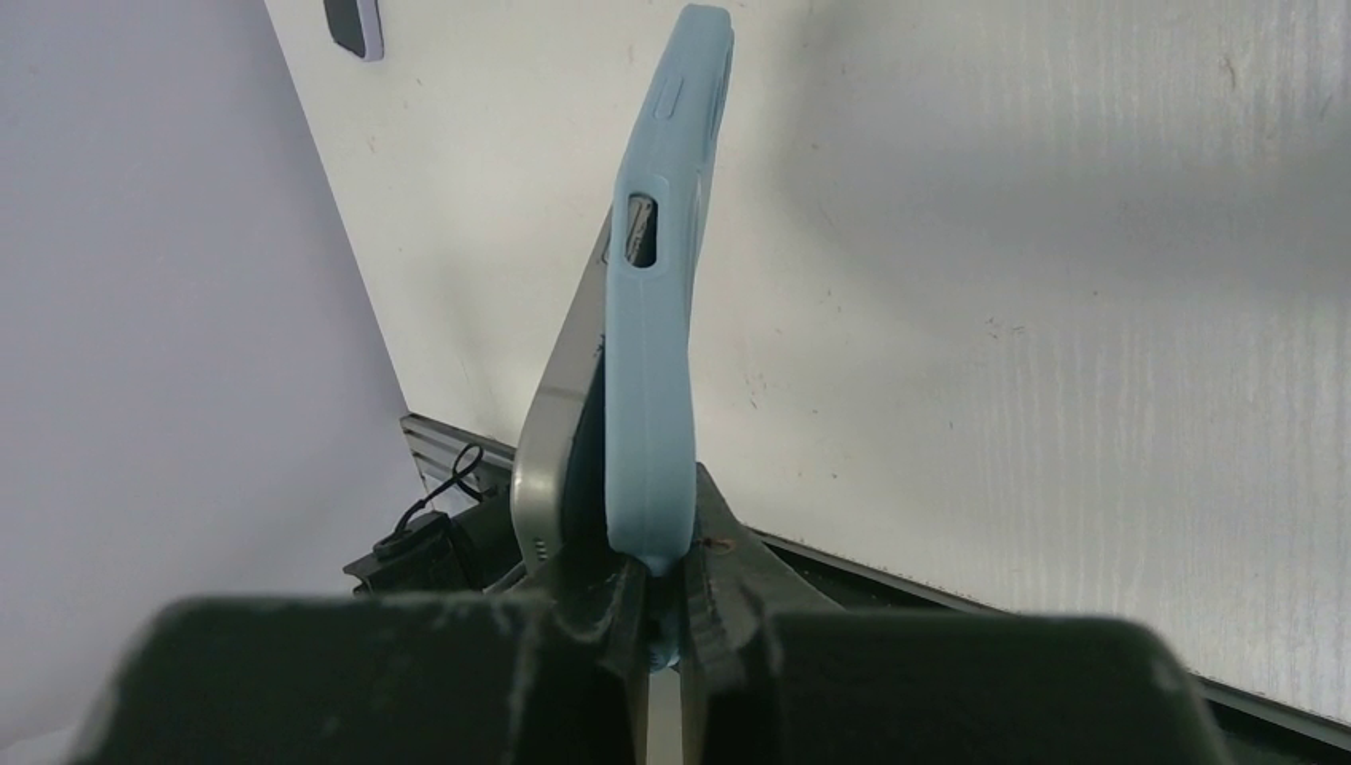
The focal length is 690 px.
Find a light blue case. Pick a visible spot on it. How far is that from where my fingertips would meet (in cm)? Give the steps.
Where the fingertips would meet: at (670, 471), depth ≈ 14.9 cm
Light blue case: at (673, 142), depth ≈ 12.1 cm
Forward = object depth - fingertip depth = 12.1 - 14.9 = -2.8 cm
Right of the fingertips ≈ 0.1 cm
Down from the fingertips ≈ -6.1 cm
Distance = √(forward² + right² + down²) = √((-2.8)² + 0.1² + (-6.1)²) = 6.7 cm
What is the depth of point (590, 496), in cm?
10.1
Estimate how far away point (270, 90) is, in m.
0.669
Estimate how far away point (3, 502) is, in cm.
58.7
